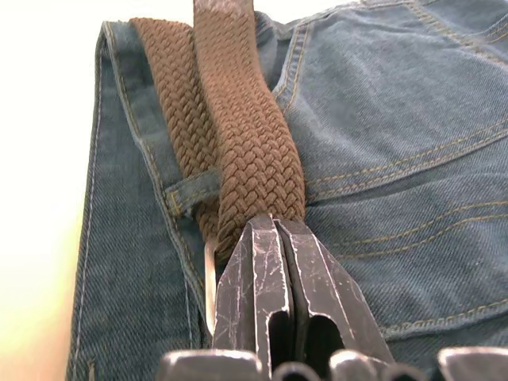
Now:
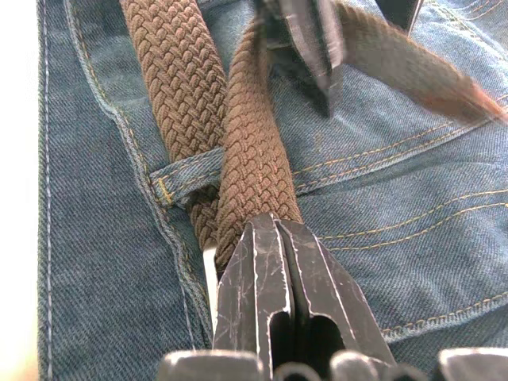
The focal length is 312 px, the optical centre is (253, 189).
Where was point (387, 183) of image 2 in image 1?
[385, 198]
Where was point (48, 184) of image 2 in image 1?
[91, 200]
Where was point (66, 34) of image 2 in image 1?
[114, 89]
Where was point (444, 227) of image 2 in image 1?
[443, 237]
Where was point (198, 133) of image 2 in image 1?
[207, 157]
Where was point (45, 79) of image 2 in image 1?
[97, 123]
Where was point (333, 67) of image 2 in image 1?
moved
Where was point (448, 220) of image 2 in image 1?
[447, 230]
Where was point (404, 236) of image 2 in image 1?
[401, 247]
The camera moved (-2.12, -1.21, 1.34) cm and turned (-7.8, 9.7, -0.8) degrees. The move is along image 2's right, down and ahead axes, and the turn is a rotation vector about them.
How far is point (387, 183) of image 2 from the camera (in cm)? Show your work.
Match in image 1: (385, 198)
Lens distortion: small
Without the rotation = (385, 198) rotated by (7.8, -9.7, 0.8) degrees = (327, 157)
Shift in x = 327 - 387 = -60 px
Pixels from centre = 327 - 253 = 74 px
Depth = (focal length · move right - pixels from centre · move ahead) / shift = (312 · (-2.12) - 74 · 1.34) / (-60) = (-661.44 - 99.16) / (-60) = -760.6 / (-60) = 12.7 cm
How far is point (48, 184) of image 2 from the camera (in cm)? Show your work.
Match in image 1: (91, 200)
Lens distortion: small
Without the rotation = (91, 200) rotated by (7.8, -9.7, 0.8) degrees = (16, 153)
Shift in x = 16 - 48 = -32 px
Pixels from centre = 16 - 253 = -237 px
Depth = (focal length · move right - pixels from centre · move ahead) / shift = (312 · (-2.12) - (-237) · 1.34) / (-32) = (-661.44 - (-317.58)) / (-32) = -343.86 / (-32) = 10.7 cm
